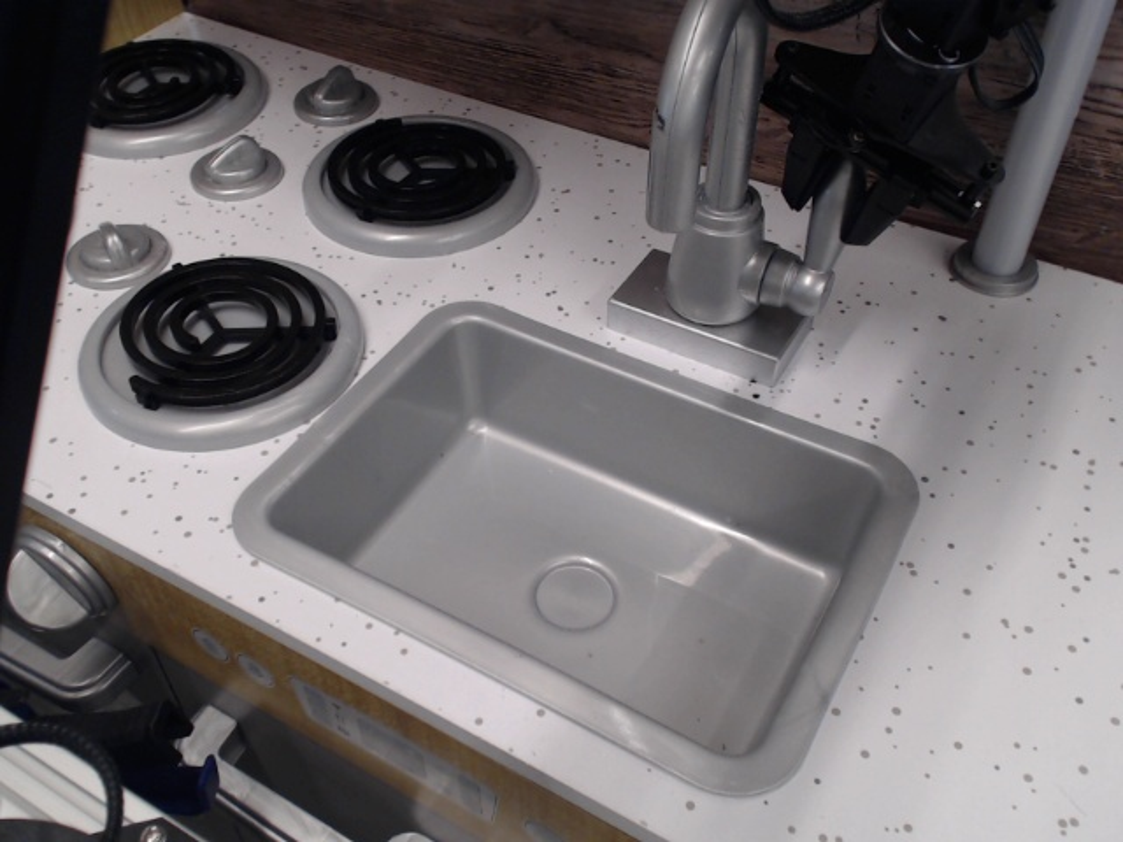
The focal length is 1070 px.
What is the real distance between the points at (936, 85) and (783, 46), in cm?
7.1
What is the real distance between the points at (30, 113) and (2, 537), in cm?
6.4
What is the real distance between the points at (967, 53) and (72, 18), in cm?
33.6
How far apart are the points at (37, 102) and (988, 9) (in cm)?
33.1
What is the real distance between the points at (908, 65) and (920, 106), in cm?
2.5
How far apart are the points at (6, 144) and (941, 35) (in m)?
0.330
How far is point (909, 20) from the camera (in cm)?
37.9
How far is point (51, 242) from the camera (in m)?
0.138
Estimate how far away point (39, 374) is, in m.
0.147
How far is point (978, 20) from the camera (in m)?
0.368
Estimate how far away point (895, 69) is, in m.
0.395
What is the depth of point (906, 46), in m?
0.379
